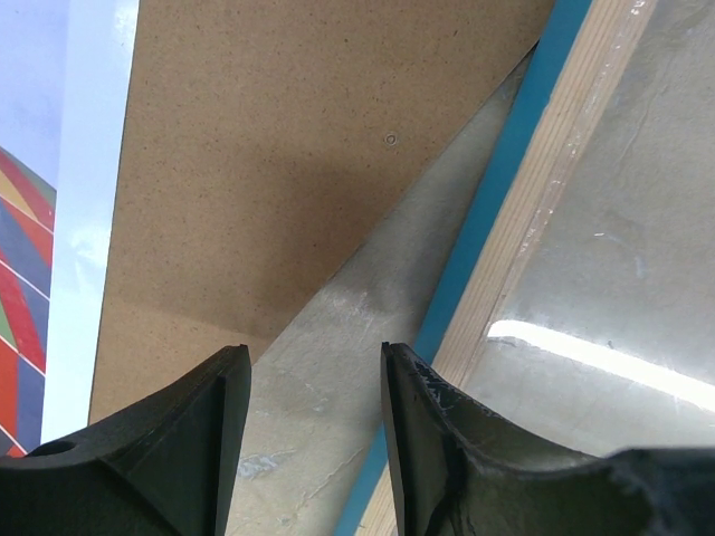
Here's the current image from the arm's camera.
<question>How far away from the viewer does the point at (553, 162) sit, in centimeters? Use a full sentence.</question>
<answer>Seen from the camera, the point at (553, 162) lies at a depth of 12.4 cm.</answer>
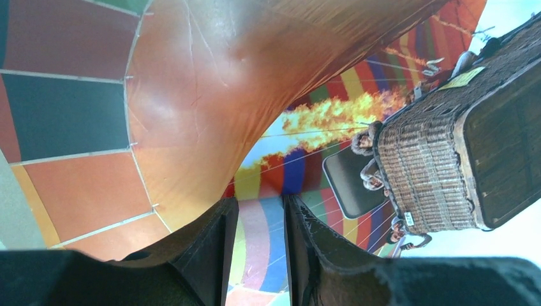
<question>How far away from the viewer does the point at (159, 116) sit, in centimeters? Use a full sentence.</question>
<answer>Seen from the camera, the point at (159, 116) lies at a depth of 13.0 cm.</answer>
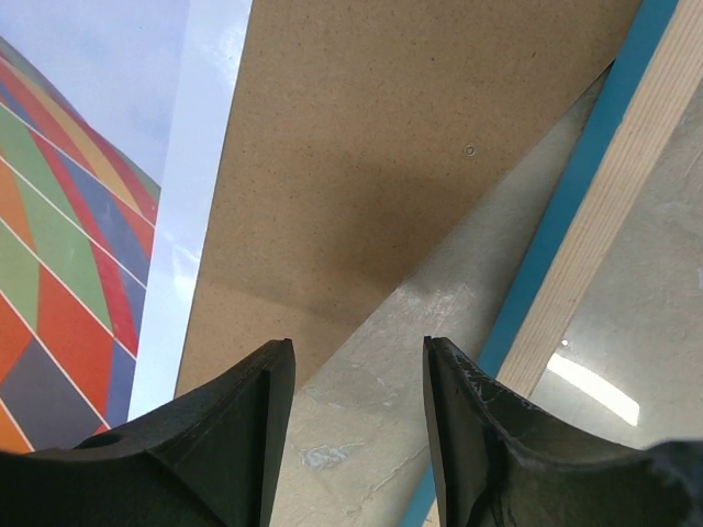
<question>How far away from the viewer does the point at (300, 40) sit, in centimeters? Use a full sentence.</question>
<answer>Seen from the camera, the point at (300, 40) lies at a depth of 13.6 cm.</answer>
